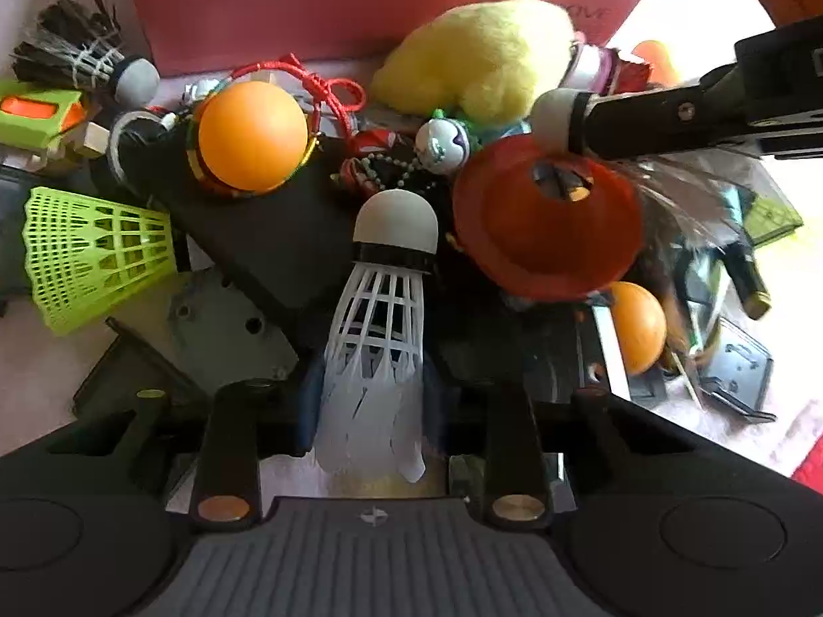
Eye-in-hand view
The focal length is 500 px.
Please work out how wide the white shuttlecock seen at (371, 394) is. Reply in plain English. Close to 25 mm.
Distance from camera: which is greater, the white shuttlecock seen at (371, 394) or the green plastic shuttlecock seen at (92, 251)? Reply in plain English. The green plastic shuttlecock, by depth.
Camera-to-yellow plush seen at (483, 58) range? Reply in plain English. Estimated at 190 mm.
